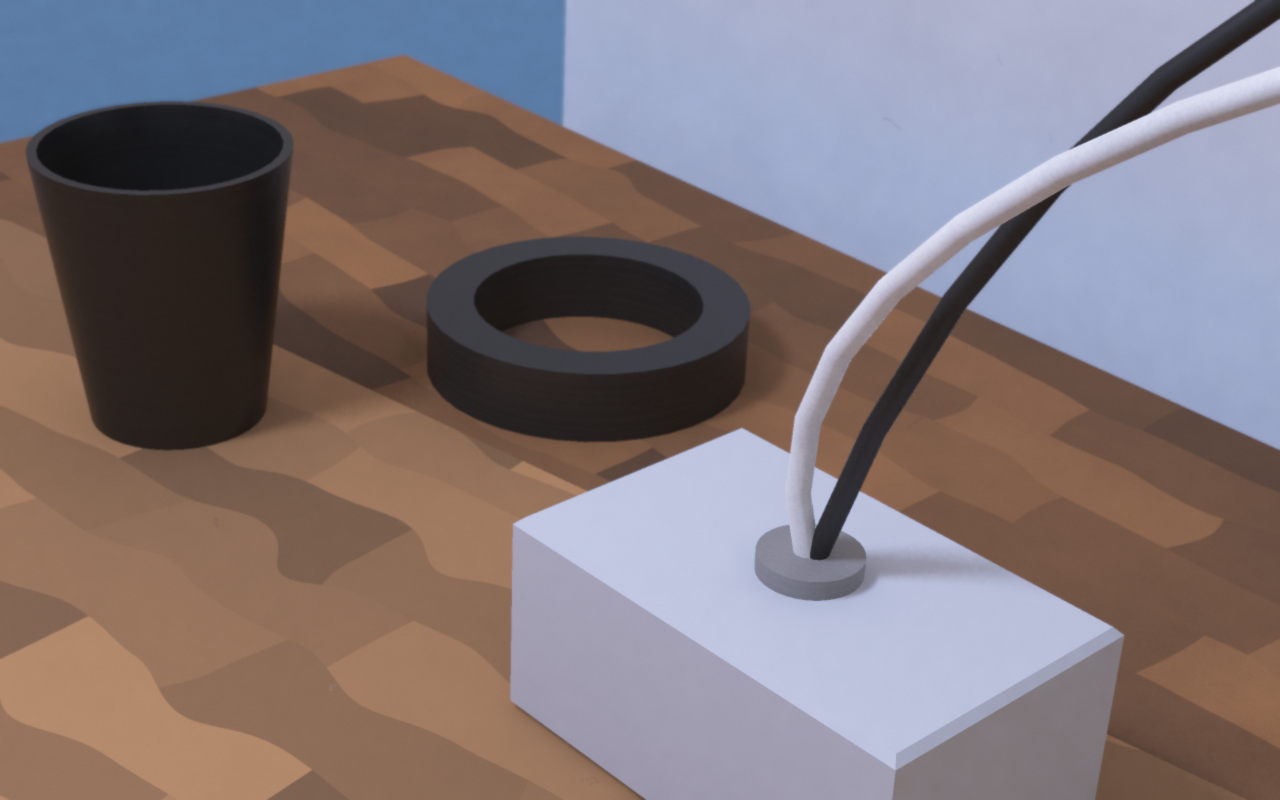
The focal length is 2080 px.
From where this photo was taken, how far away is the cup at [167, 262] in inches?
Roughly 23.4 in from the viewpoint.
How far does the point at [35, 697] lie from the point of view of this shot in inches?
20.4 in or so.
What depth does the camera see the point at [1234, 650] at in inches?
22.1 in, roughly.
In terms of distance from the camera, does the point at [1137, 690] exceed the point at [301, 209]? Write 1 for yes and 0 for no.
0
